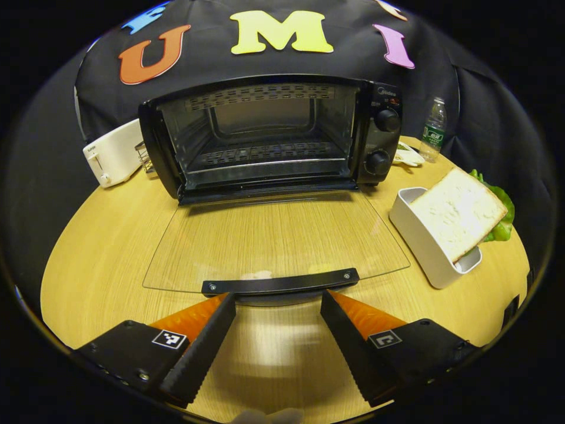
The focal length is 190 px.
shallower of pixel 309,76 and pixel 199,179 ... Pixel 309,76
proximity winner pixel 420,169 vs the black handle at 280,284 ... The black handle at 280,284
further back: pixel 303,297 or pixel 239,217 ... Pixel 239,217
